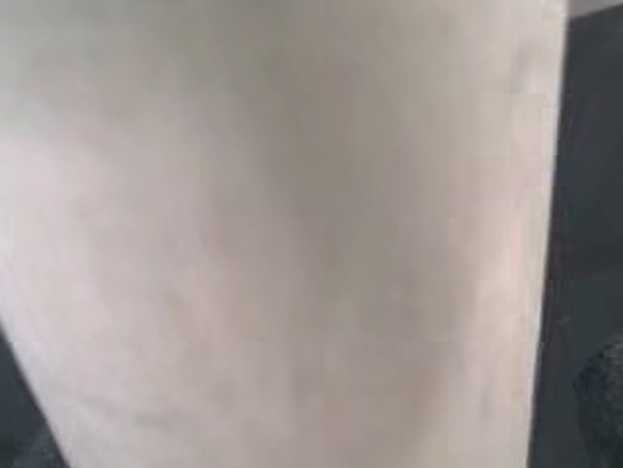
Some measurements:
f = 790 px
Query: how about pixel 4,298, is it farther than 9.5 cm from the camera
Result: No
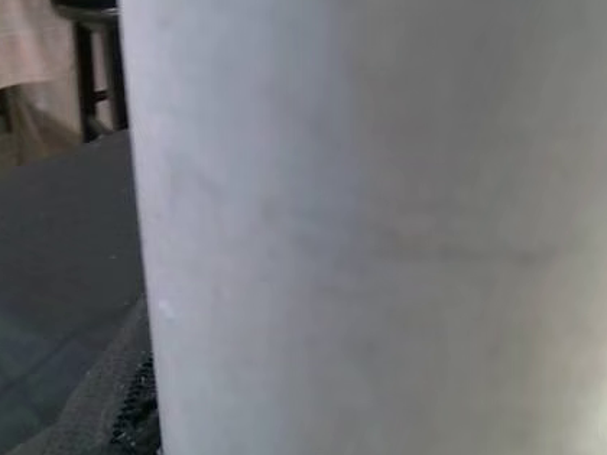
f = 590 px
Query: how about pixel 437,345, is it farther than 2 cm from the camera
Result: Yes
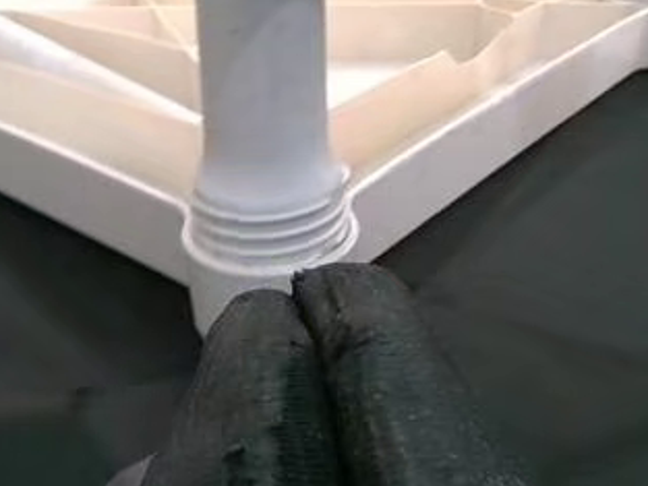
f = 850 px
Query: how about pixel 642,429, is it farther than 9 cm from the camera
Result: Yes
